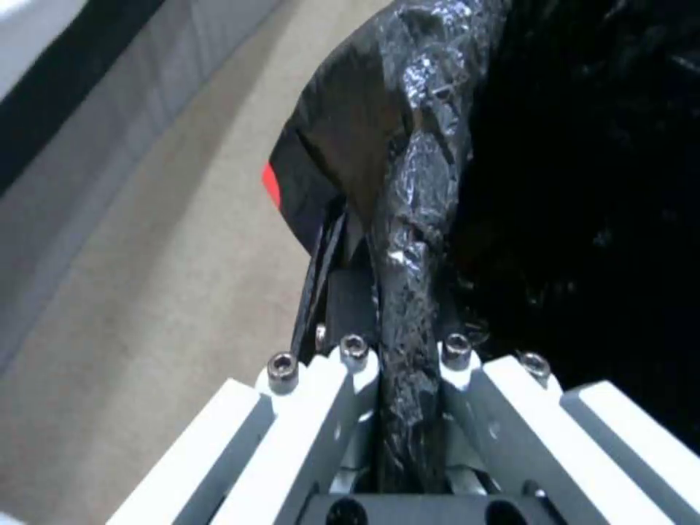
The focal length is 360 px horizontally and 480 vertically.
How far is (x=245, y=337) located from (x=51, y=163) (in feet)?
1.011

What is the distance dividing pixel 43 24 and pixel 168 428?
0.344 meters

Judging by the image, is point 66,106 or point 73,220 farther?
point 73,220

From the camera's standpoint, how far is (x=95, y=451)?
41.5 cm

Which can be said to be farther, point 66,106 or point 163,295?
point 163,295

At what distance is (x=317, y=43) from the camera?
79.9cm

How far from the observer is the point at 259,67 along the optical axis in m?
0.757

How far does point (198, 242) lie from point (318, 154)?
0.457m

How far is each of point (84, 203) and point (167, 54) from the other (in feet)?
0.780

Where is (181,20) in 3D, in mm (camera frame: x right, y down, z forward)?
(-297, -322, 627)

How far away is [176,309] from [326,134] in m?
0.435

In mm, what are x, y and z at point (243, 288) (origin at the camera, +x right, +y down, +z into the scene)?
(-154, 29, 522)

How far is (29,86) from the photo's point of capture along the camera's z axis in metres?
0.350

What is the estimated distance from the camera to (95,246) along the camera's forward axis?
533 mm

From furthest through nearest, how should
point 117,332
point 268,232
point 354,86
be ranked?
1. point 268,232
2. point 117,332
3. point 354,86

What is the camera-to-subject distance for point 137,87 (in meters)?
0.572

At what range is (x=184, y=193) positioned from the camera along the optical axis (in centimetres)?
58.9

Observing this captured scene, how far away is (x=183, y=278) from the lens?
0.523m

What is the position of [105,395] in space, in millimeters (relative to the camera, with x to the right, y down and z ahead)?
(-306, 126, 442)

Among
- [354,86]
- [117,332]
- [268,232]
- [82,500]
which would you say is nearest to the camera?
[354,86]

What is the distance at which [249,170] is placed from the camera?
24.77 inches

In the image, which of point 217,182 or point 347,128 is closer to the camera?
point 347,128

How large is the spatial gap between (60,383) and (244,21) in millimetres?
626
